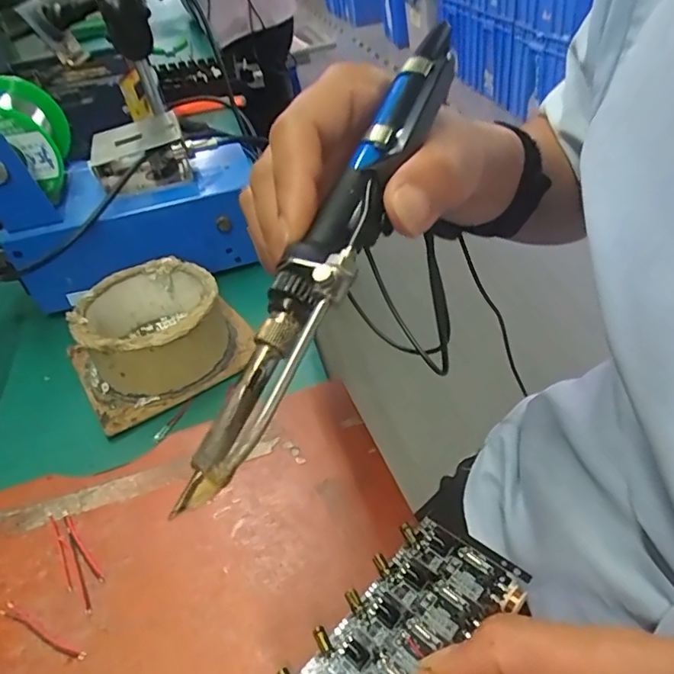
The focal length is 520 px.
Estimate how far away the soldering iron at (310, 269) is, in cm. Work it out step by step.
Opposite edges: (455, 59), (169, 517)
Actual size across the view ≈ 17.9 cm
Apparent size = √((455 - 169)² + (517 - 59)²) = 540 px
Depth = focal length · actual size / apparent size = 520 · 17.9 / 540 = 17.2 cm
